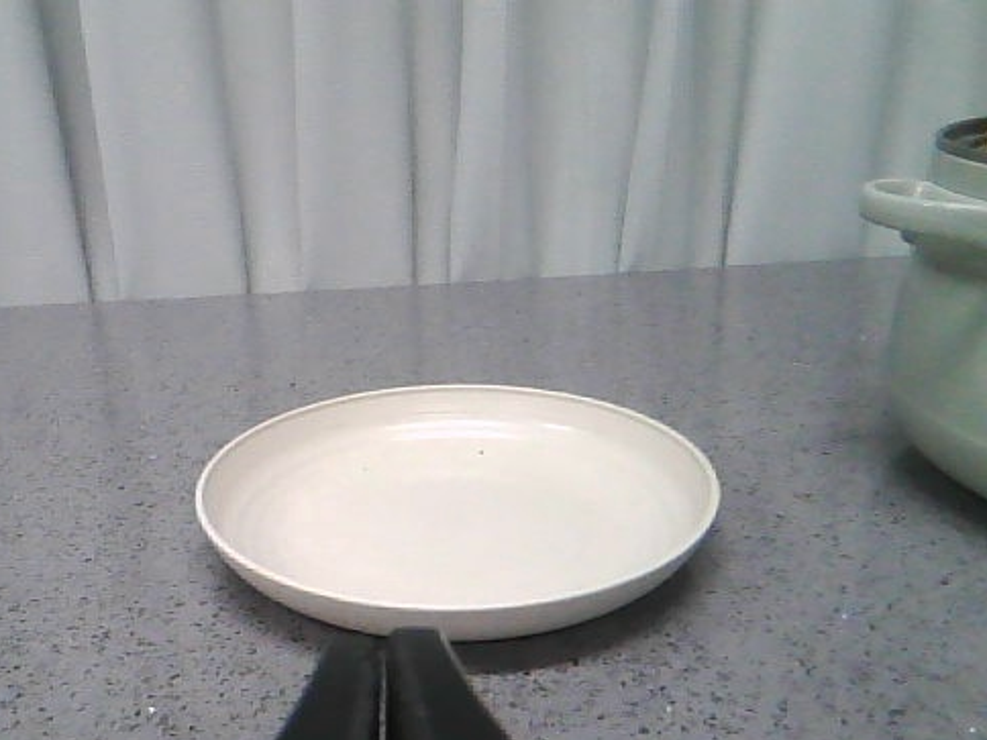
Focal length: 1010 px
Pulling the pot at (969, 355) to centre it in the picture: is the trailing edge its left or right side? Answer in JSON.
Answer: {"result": "right"}
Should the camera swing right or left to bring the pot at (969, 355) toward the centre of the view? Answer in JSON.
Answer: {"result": "right"}
